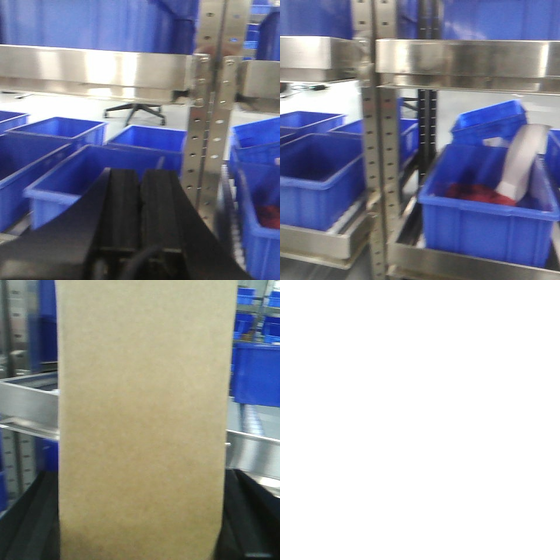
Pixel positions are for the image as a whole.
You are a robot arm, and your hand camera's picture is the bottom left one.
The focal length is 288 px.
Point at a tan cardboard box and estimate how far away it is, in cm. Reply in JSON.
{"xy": [141, 414], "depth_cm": 8.5}
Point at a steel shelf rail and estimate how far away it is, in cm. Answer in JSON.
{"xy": [273, 455], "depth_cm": 51.5}
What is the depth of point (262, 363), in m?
0.839
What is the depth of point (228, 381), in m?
0.085
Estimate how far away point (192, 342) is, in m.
0.083
